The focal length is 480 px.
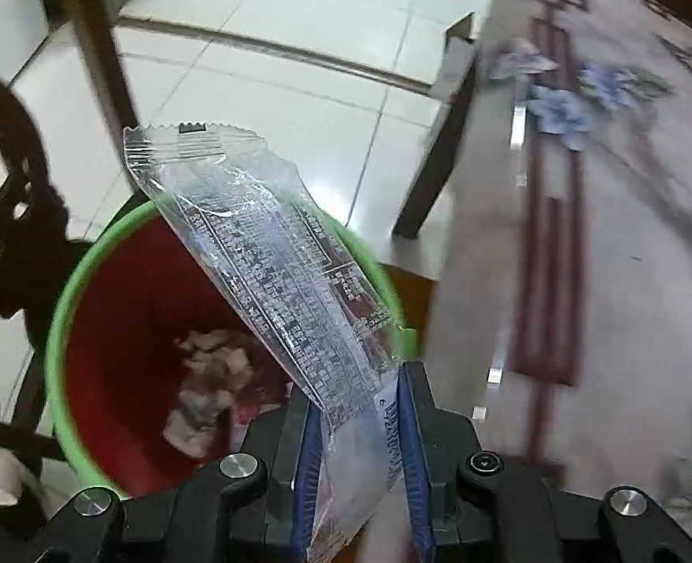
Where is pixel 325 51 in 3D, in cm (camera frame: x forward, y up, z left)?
(140.5, 72.9, 6.8)

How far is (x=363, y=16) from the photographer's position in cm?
152.6

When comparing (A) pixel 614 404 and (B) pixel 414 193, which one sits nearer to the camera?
(A) pixel 614 404

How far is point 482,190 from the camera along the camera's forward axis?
0.301 meters

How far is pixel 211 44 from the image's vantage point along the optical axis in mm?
1350

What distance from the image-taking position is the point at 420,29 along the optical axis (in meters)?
1.547

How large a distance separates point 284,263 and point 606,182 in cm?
29.0

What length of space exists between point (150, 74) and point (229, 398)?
1173 mm

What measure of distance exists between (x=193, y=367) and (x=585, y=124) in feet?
1.410

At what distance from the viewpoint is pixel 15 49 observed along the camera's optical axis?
3.736 ft

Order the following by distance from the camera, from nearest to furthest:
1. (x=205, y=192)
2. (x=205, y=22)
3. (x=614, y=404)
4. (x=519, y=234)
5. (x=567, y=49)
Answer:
(x=205, y=192) < (x=614, y=404) < (x=519, y=234) < (x=567, y=49) < (x=205, y=22)

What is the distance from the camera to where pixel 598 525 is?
0.212 feet

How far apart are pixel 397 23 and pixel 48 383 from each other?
1657mm

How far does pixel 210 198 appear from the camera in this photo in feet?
0.364

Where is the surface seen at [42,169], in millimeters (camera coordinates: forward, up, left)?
(363, 95, 275)

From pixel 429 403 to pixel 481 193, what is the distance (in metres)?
0.225

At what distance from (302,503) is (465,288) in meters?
0.210

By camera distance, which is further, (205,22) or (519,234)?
(205,22)

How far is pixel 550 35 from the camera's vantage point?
1.255ft

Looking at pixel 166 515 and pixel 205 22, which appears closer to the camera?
pixel 166 515

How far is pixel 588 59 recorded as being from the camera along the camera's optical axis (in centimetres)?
37.8

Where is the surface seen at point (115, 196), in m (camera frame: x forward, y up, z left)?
(1.078, 0.201, 0.571)

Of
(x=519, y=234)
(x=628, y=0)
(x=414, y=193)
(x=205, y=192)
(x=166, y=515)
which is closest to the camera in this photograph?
(x=166, y=515)
